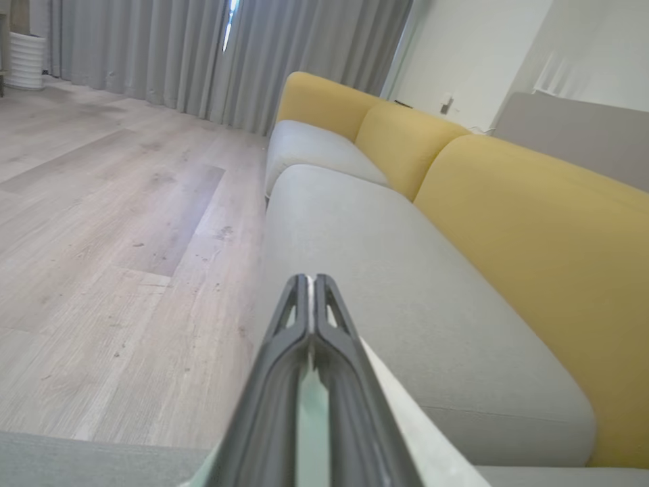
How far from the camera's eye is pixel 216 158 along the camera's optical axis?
2.147 meters

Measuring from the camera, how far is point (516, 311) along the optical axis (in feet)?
2.678

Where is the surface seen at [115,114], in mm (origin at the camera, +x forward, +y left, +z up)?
(2291, 1479, 918)

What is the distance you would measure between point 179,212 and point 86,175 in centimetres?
45.2

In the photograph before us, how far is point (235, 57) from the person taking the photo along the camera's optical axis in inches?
113.47

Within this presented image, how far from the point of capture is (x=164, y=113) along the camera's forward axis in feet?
9.010

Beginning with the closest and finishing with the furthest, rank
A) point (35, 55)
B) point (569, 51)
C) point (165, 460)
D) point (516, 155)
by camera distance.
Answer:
point (165, 460) < point (516, 155) < point (569, 51) < point (35, 55)

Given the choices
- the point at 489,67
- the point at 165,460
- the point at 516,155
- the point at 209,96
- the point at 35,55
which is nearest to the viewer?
the point at 165,460

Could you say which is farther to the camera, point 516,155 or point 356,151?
point 356,151

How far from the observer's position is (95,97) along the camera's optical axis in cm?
250.9

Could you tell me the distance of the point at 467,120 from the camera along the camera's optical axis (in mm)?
1762

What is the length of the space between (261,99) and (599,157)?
268.2 centimetres

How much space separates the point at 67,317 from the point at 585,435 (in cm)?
109.0

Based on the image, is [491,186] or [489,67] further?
[489,67]

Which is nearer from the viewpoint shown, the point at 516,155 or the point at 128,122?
the point at 516,155

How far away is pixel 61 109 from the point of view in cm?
199.5

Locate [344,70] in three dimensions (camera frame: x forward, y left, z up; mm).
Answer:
(3066, -179, 1573)

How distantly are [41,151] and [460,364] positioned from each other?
6.126ft

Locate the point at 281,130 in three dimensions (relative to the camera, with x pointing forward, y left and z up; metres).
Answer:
(1.937, 0.249, 0.651)

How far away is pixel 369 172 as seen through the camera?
1.605 meters

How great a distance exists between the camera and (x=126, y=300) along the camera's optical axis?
85.3 cm

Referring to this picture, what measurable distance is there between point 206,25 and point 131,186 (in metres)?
2.046

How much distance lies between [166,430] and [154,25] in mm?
3178
